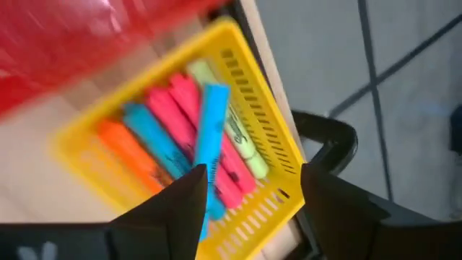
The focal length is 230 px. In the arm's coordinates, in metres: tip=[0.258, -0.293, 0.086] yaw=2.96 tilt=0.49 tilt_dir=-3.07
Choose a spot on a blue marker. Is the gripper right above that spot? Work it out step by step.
Blue marker: at (211, 141)
Going straight down, the gripper lands at: (207, 140)
Error right in the image ≈ 0.003 m
Error up in the image ≈ -0.001 m
Image right, in the arm's axes = (cos(yaw), sin(yaw)) = (cos(2.96), sin(2.96)) = (-0.984, 0.181)
Image up, in the arm's axes = (-sin(yaw), cos(yaw)) = (-0.181, -0.984)
Move = error right * image right + error up * image up = 0.003 * (-0.984, 0.181) + (-0.001) * (-0.181, -0.984) = (-0.003, 0.002) m
Target = tip + move = (0.258, -0.293) + (-0.003, 0.002) = (0.255, -0.291) m
Length of the move = sqrt((-0.003)^2 + 0.002^2) = 0.004 m
Lined up (within 0.02 m)? 0.004 < 0.02, so yes
